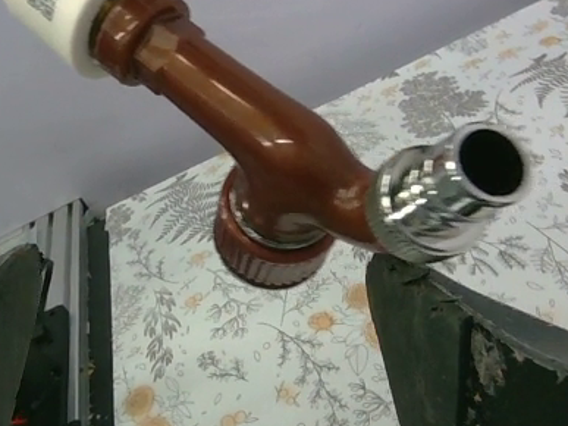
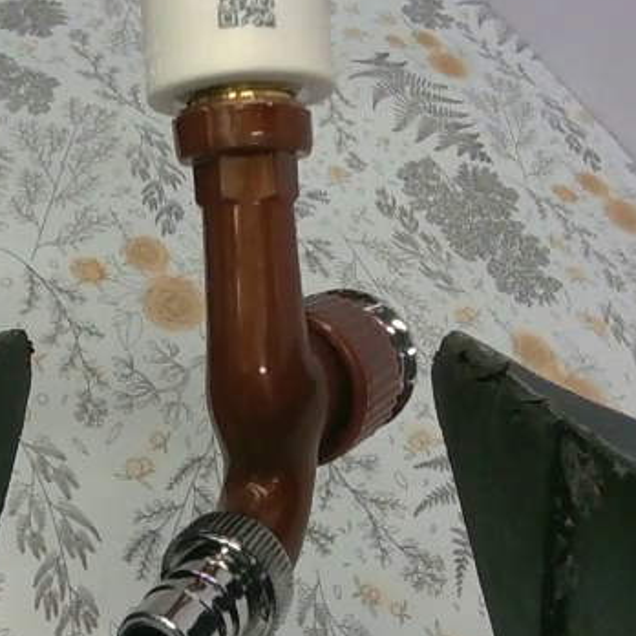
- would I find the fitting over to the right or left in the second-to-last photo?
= right
